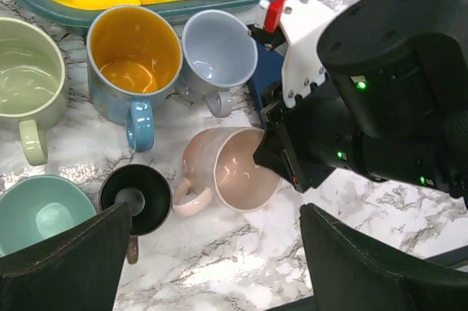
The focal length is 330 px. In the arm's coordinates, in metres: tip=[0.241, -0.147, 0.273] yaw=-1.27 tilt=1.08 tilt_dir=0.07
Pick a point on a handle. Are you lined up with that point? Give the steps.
Handle: pixel (32, 137)
Going straight down, the gripper lands at: (149, 217)
Error right in the image ≈ -0.105 m
Error up in the image ≈ 0.068 m
Image right, in the arm's axes = (cos(yaw), sin(yaw)) = (cos(-1.27), sin(-1.27)) = (0.296, -0.955)
Image up, in the arm's axes = (-sin(yaw), cos(yaw)) = (0.955, 0.296)
Move = error right × image right + error up × image up = -0.105 × (0.296, -0.955) + 0.068 × (0.955, 0.296) = (0.034, 0.120) m
Target = tip + move = (0.241, -0.147) + (0.034, 0.120) = (0.275, -0.027) m
Distance to move = √(0.034² + 0.120²) = 0.125 m
Lined up (within 0.02 m)? 0.125 ≥ 0.02, so no
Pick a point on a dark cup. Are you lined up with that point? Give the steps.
Dark cup: pixel (136, 184)
Going straight down, the gripper lands at: (149, 217)
Error right in the image ≈ -0.011 m
Error up in the image ≈ 0.034 m
Image right, in the arm's axes = (cos(yaw), sin(yaw)) = (cos(-1.27), sin(-1.27)) = (0.296, -0.955)
Image up, in the arm's axes = (-sin(yaw), cos(yaw)) = (0.955, 0.296)
Move = error right × image right + error up × image up = -0.011 × (0.296, -0.955) + 0.034 × (0.955, 0.296) = (0.029, 0.021) m
Target = tip + move = (0.241, -0.147) + (0.029, 0.021) = (0.270, -0.126) m
Distance to move = √(0.029² + 0.021²) = 0.036 m
Lined up (within 0.02 m)? 0.036 ≥ 0.02, so no
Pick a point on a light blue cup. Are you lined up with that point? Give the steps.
Light blue cup: pixel (45, 205)
Going straight down, the gripper lands at: (149, 217)
Error right in the image ≈ -0.100 m
Error up in the image ≈ 0.013 m
Image right, in the arm's axes = (cos(yaw), sin(yaw)) = (cos(-1.27), sin(-1.27)) = (0.296, -0.955)
Image up, in the arm's axes = (-sin(yaw), cos(yaw)) = (0.955, 0.296)
Move = error right × image right + error up × image up = -0.100 × (0.296, -0.955) + 0.013 × (0.955, 0.296) = (-0.017, 0.099) m
Target = tip + move = (0.241, -0.147) + (-0.017, 0.099) = (0.224, -0.048) m
Distance to move = √((-0.017)² + 0.099²) = 0.100 m
Lined up (within 0.02 m)? 0.100 ≥ 0.02, so no
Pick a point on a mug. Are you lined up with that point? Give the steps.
Mug: pixel (133, 46)
Going straight down, the gripper lands at: (149, 217)
Error right in the image ≈ -0.021 m
Error up in the image ≈ 0.185 m
Image right, in the arm's axes = (cos(yaw), sin(yaw)) = (cos(-1.27), sin(-1.27)) = (0.296, -0.955)
Image up, in the arm's axes = (-sin(yaw), cos(yaw)) = (0.955, 0.296)
Move = error right × image right + error up × image up = -0.021 × (0.296, -0.955) + 0.185 × (0.955, 0.296) = (0.170, 0.075) m
Target = tip + move = (0.241, -0.147) + (0.170, 0.075) = (0.411, -0.072) m
Distance to move = √(0.170² + 0.075²) = 0.186 m
Lined up (within 0.02 m)? 0.186 ≥ 0.02, so no
